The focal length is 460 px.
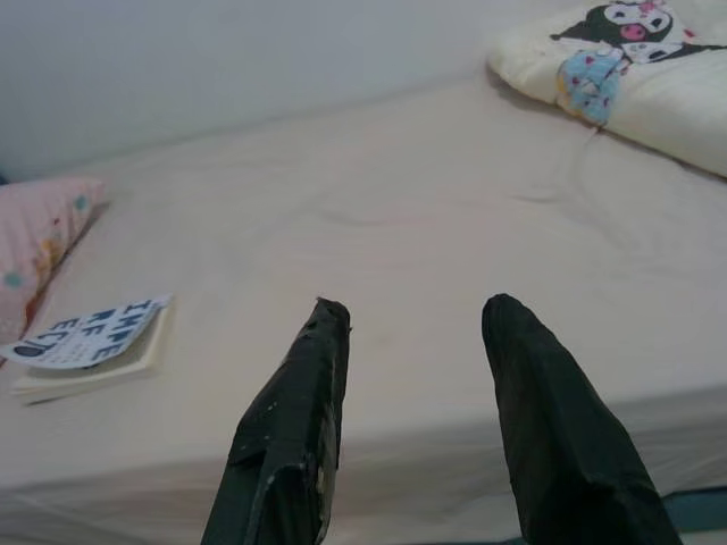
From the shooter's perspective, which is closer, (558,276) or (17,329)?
(558,276)

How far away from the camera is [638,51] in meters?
0.71

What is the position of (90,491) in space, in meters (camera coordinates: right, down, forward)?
(-0.308, 0.242, 0.512)

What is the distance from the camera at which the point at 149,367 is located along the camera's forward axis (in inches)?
23.53

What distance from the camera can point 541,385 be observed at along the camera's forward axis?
0.240 feet

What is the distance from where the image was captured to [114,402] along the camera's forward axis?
0.57 m

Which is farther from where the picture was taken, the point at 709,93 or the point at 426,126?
the point at 426,126

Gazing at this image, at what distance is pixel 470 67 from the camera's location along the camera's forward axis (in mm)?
1039

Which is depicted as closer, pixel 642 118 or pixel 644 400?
pixel 644 400

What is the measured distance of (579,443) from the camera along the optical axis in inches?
2.48

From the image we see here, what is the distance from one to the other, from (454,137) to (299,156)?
30.4 cm

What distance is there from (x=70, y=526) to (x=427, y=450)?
444 millimetres

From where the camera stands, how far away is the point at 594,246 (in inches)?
23.18

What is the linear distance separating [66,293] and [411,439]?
63.8cm

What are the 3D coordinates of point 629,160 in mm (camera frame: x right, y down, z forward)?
(391, -167, 700)

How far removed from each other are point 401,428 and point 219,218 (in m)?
0.53

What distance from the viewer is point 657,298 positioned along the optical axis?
51.3 cm

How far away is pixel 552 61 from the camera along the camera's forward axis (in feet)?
2.62

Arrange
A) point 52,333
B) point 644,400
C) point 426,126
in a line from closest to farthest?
point 644,400, point 52,333, point 426,126

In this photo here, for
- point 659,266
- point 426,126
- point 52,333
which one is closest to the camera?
point 659,266

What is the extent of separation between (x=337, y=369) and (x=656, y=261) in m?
0.58

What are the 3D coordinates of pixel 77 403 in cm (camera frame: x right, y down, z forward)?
(-37.0, 16.7, 58.8)

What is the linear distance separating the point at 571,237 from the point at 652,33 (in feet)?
1.74
